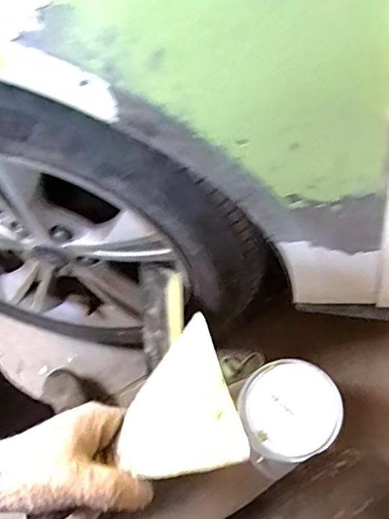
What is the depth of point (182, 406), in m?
0.359
